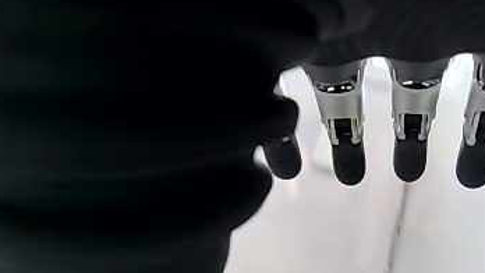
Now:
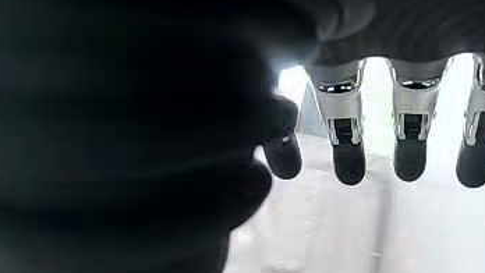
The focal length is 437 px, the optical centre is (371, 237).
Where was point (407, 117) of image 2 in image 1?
on the gripper
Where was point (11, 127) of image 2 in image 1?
on the gripper
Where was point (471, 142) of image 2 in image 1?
on the gripper
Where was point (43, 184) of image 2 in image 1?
on the gripper
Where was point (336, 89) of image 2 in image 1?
on the gripper
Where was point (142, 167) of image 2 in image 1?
on the gripper
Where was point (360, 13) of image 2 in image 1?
on the gripper
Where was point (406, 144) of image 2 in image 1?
on the gripper
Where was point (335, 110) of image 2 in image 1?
on the gripper
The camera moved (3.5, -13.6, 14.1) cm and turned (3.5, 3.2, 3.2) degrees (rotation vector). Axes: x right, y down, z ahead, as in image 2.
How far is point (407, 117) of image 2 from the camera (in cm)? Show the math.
Same point in image 1: it moves with the camera, so can't triangulate
Depth ≈ 16.4 cm
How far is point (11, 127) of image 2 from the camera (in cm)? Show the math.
Same point in image 1: it moves with the camera, so can't triangulate
Depth ≈ 4.4 cm
